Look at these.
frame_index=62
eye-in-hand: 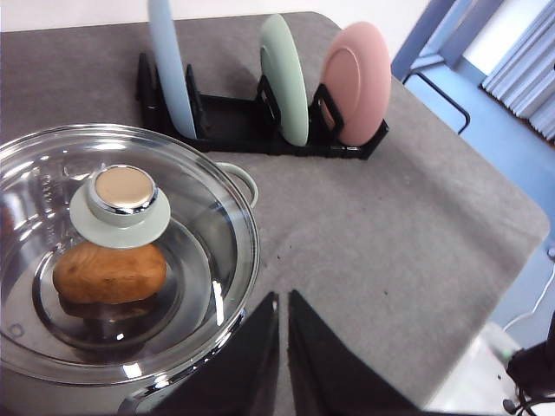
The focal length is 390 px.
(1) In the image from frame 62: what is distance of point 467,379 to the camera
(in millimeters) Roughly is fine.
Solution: Roughly 528mm.
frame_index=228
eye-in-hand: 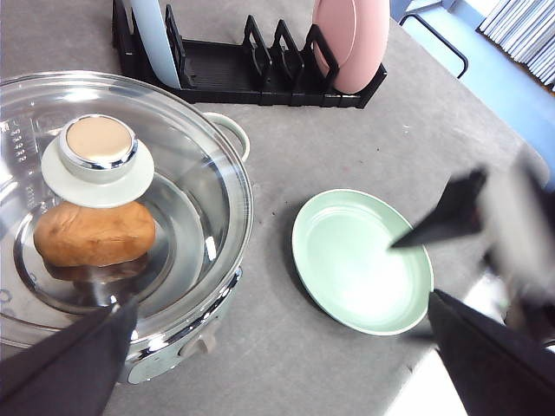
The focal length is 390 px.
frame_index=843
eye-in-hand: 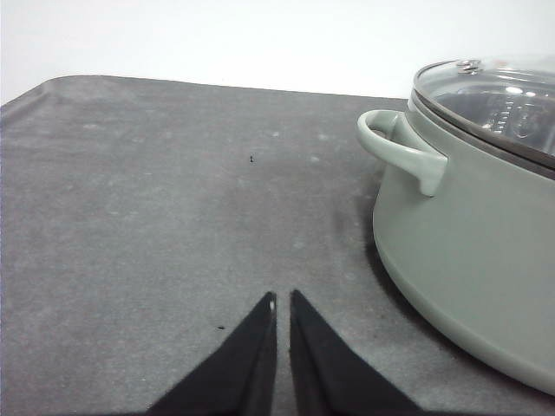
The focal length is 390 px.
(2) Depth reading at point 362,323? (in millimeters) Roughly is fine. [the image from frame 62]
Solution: Approximately 524mm.
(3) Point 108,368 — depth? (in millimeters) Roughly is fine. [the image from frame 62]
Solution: The camera is 271mm from point 108,368.
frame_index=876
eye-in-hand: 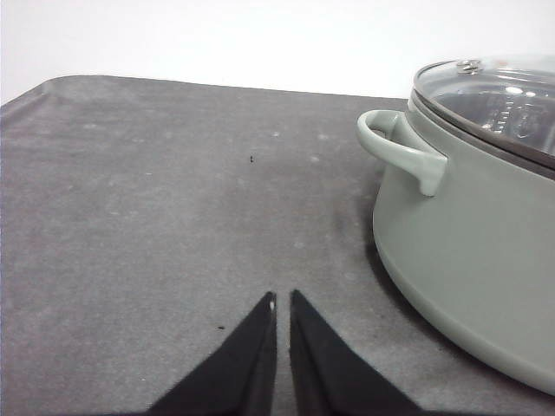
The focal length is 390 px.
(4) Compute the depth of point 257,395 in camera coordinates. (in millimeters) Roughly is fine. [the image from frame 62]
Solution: 79mm.
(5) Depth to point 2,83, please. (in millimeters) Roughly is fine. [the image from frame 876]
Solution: 704mm or so.
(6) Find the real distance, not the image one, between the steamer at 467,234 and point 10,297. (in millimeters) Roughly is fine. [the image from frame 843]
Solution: My estimate is 294mm.
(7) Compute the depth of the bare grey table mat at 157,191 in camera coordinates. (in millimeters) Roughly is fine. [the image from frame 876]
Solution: I'd say 392mm.
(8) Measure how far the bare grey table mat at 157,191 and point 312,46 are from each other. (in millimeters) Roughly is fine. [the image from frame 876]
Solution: I get 427mm.
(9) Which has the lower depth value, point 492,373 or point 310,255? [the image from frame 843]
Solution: That would be point 492,373.
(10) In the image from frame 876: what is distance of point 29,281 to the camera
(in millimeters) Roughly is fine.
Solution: Depth: 280mm.
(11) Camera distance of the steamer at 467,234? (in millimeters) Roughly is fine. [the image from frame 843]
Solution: The camera is 213mm from the steamer at 467,234.
